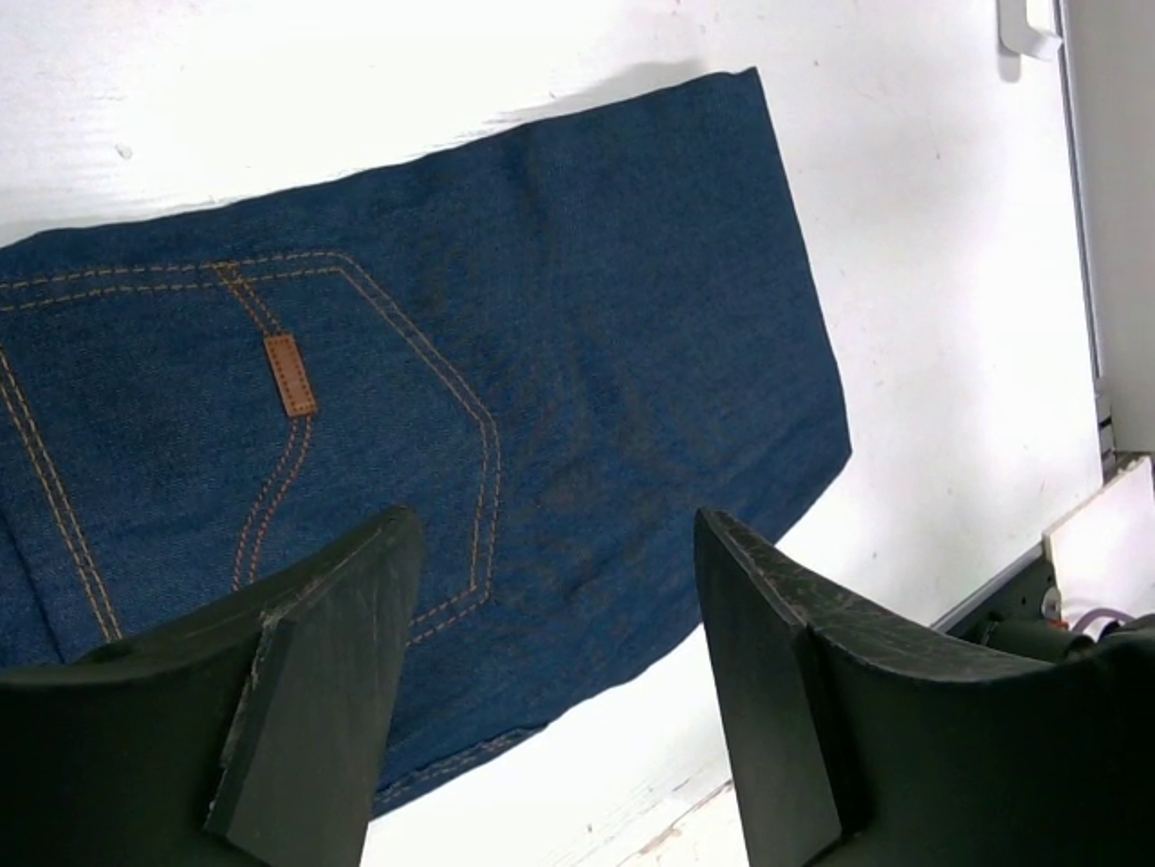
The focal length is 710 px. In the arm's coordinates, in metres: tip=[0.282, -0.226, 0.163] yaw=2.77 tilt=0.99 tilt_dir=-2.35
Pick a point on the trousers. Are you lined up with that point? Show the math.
Trousers: at (540, 309)
Spot straight below the gripper: (394, 487)
Error right in the image ≈ 0.063 m
Error up in the image ≈ 0.070 m
Image right, in the arm's axes = (cos(yaw), sin(yaw)) = (cos(2.77), sin(2.77)) = (-0.932, 0.363)
Image up, in the arm's axes = (-sin(yaw), cos(yaw)) = (-0.363, -0.932)
Move = error right · image right + error up · image up = 0.063 · (-0.932, 0.363) + 0.070 · (-0.363, -0.932) = (-0.084, -0.042) m
Target = tip + move = (0.282, -0.226) + (-0.084, -0.042) = (0.198, -0.268) m
Length of the move = √((-0.084)² + (-0.042)²) = 0.094 m
Lined up (within 0.02 m)? 0.094 ≥ 0.02, so no
